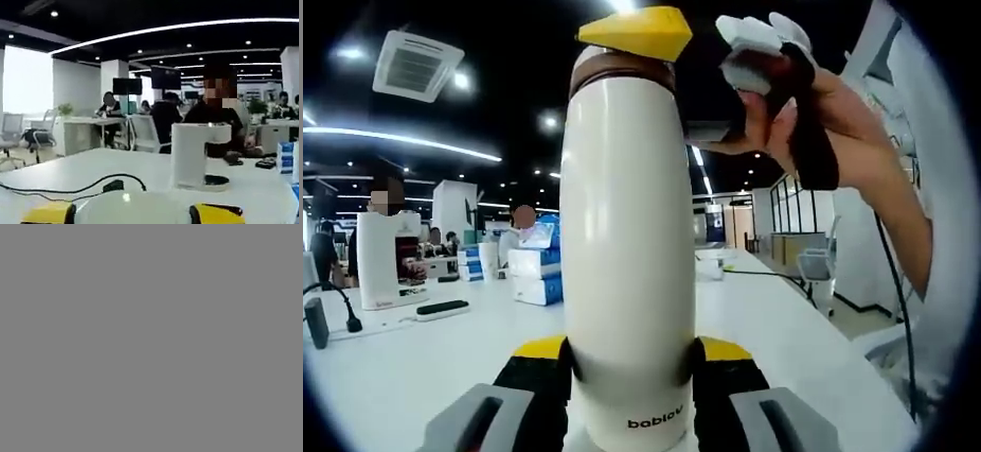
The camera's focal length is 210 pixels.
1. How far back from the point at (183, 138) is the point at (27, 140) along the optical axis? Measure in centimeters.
196.7cm, approximately.
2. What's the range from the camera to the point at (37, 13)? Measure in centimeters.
341.5cm, roughly.
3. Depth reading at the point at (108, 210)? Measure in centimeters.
Somewhere near 9.4cm.
